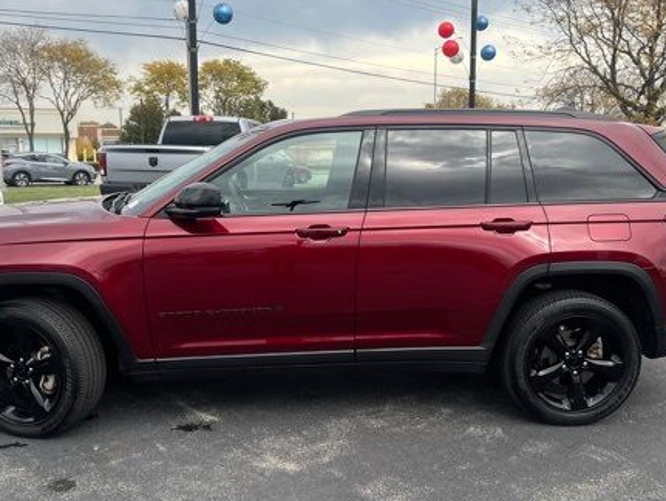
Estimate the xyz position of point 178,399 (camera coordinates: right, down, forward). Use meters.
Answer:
(-0.96, 0.92, 4.27)

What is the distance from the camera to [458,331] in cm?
386

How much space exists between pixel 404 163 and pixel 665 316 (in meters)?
1.70

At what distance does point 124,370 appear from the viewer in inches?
147

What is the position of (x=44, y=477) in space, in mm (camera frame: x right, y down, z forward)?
(-1389, 1088, 3295)

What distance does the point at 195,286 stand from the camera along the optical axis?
361 centimetres

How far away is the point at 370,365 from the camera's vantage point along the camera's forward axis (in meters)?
3.88

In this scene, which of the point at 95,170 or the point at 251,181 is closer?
the point at 251,181

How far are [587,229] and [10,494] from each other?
126 inches

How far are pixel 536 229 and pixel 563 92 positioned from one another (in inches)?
996

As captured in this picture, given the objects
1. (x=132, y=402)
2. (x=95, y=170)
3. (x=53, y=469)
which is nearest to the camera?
(x=53, y=469)

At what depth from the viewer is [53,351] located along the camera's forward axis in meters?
3.60

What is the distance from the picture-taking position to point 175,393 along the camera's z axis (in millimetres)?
4362

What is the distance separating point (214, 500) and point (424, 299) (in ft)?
4.92

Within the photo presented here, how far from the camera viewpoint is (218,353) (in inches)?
146

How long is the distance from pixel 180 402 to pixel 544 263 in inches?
90.3

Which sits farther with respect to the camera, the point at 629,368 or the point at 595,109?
the point at 595,109

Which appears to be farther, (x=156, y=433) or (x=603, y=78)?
(x=603, y=78)

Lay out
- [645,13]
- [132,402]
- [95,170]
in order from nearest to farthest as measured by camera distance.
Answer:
[132,402] → [645,13] → [95,170]

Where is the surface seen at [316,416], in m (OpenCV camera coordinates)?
(-0.10, 0.97, 4.05)

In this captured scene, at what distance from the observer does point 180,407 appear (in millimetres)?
4150

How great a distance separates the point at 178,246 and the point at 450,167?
155cm

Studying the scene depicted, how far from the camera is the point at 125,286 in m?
3.58
